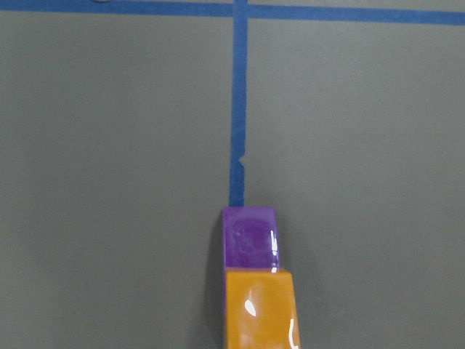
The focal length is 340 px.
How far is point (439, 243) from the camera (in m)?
0.218
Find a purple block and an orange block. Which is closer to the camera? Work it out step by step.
Purple block: pixel (249, 227), depth ≈ 19.3 cm
Orange block: pixel (260, 299), depth ≈ 15.7 cm
Comparison: 15.7 < 19.3
Closer to the camera: orange block
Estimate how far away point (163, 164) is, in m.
0.218
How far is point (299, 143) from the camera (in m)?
0.222
